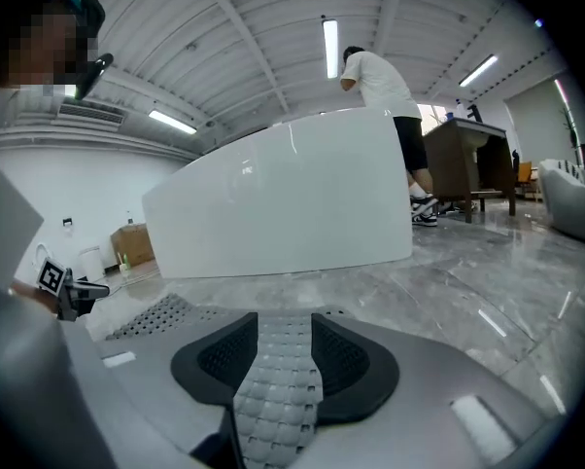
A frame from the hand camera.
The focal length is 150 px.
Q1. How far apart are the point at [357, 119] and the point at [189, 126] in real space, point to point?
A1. 342.1 centimeters

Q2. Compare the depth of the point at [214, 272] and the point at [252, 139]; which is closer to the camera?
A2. the point at [252, 139]

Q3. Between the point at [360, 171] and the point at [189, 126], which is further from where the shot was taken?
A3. the point at [189, 126]

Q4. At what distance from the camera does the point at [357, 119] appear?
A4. 40.0 centimeters

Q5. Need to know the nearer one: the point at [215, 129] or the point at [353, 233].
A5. the point at [353, 233]

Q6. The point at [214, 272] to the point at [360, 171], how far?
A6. 69.9 centimeters

